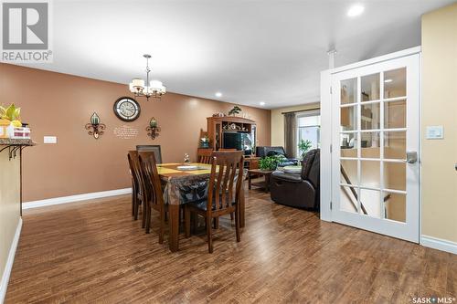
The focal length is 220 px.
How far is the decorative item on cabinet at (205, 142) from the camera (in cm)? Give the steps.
Edge pixels: (204, 135), (204, 148)
Physical span ≈ 34.0 cm
Apparent span = 148 - 135 = 13 px
Depth = focal length × physical span / apparent span = 220 × 34.0 / 13 = 575.4 cm
